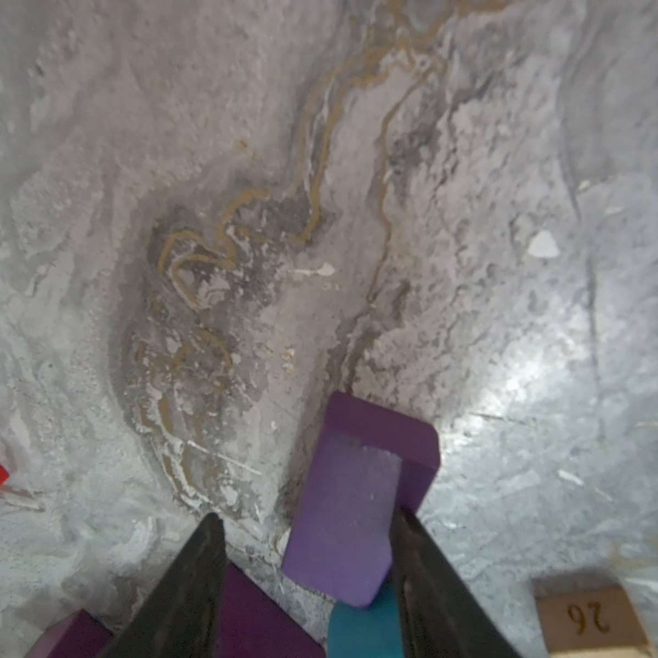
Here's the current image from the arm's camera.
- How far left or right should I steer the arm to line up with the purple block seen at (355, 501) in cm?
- 1.1 cm right
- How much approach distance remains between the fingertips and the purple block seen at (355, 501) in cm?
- 0.5 cm
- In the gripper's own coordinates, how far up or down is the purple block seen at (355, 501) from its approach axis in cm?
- 0.5 cm up
